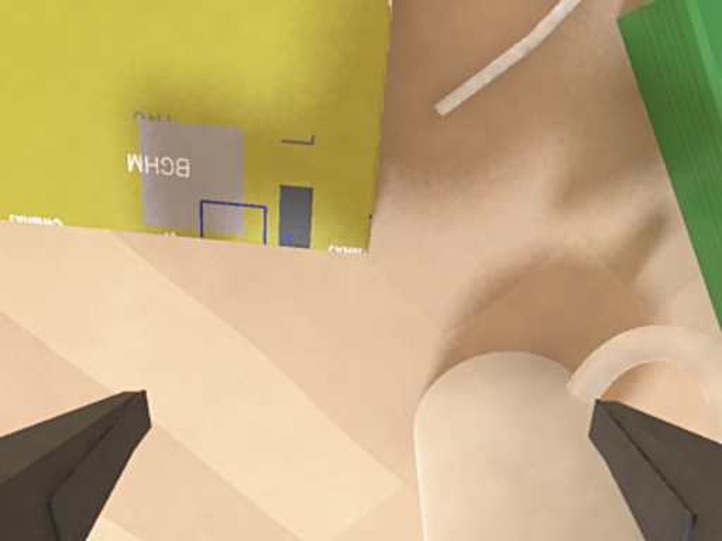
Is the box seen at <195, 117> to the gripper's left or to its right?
Left.
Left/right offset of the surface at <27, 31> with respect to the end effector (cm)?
Left 8.4 cm.
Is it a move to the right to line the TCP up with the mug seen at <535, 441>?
Yes.
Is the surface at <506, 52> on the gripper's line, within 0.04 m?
No.
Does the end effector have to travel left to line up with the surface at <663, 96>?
No.
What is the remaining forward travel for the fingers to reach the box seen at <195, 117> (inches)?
1.5 in.
